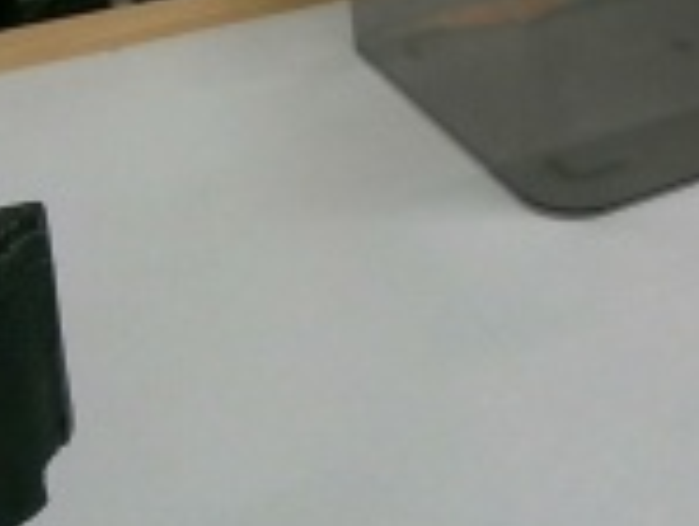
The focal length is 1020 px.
When you look at this picture and think about how far things are from the camera, which would you say is nearer, the box seen at 691,44 or the surface at 401,162? Answer in a sentence.
In the comparison between the box seen at 691,44 and the surface at 401,162, the closer to the camera is the box seen at 691,44.
Let me know the depth of the surface at 189,54. In m, please. Answer in a sentence.
Seen from the camera, the surface at 189,54 lies at a depth of 0.427 metres.
The surface at 621,509 is how far from the camera in m? Answer in a sentence.
The depth at the surface at 621,509 is 0.218 metres.
Which of the two, the surface at 114,204 or the surface at 401,401, is further from the camera? Answer in a sentence.
Of the surface at 114,204 and the surface at 401,401, the more remote from the camera is the surface at 114,204.
depth of the surface at 579,25
In m, please. Answer in a sentence.
The surface at 579,25 lies at roughly 0.270 metres from the camera.
Let me know the depth of the surface at 241,25. In m, please. Answer in a sentence.
In this image, the depth of the surface at 241,25 is roughly 0.445 metres.
In the actual world, the box seen at 691,44 is how far from the surface at 114,204 in m? Reply in plain English.
Straight-line distance, the box seen at 691,44 to the surface at 114,204: 0.187 metres.
